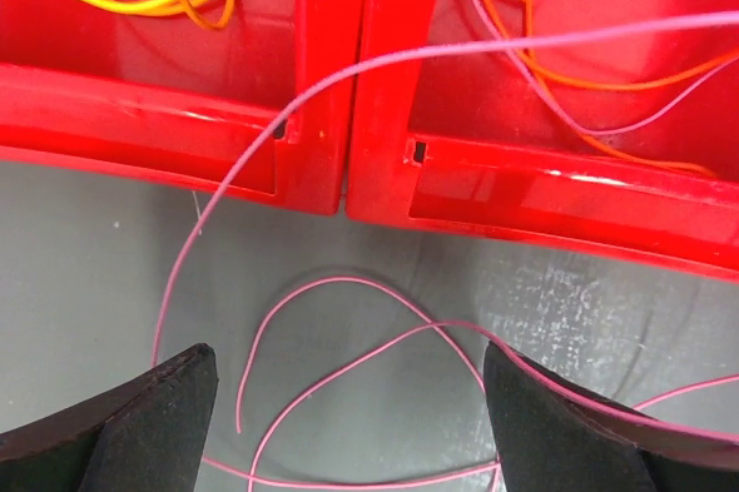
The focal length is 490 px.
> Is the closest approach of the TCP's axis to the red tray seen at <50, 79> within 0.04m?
no
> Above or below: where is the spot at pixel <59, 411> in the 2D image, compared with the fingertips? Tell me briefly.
In the 2D image, the spot at pixel <59, 411> is below the fingertips.
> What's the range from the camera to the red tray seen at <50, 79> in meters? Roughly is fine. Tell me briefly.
0.10m, roughly.
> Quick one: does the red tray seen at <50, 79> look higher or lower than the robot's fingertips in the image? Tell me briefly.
In the image, the red tray seen at <50, 79> appears higher than the robot's fingertips.
